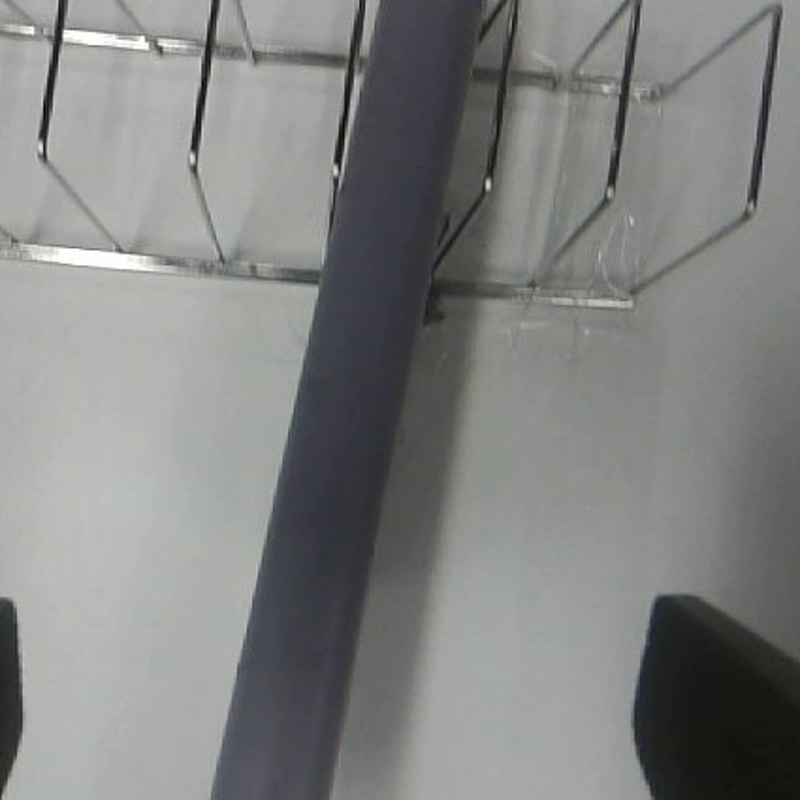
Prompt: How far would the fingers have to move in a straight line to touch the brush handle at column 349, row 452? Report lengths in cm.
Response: 12.2

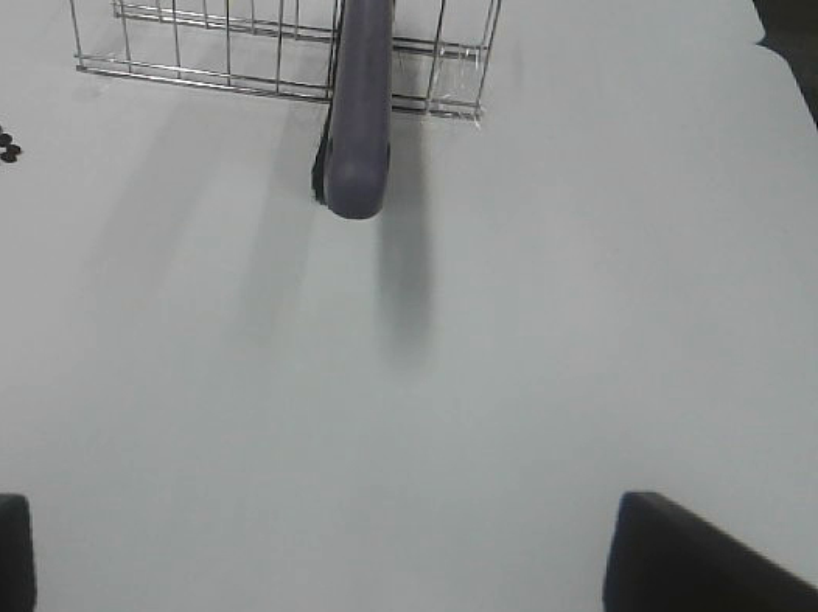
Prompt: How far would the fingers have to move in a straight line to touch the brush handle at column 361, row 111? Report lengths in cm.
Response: 25.7

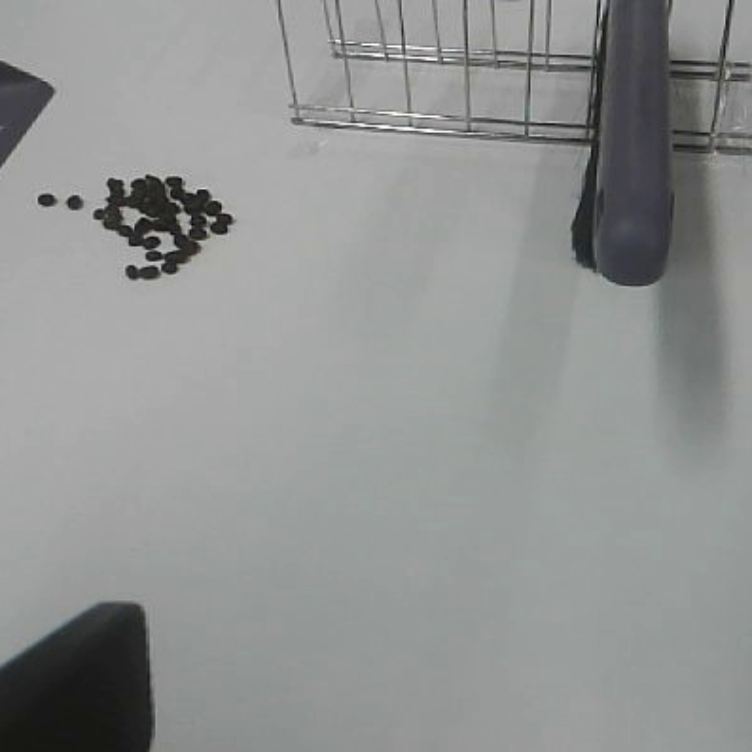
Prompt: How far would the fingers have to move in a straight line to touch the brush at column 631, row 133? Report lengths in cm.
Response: 27.1

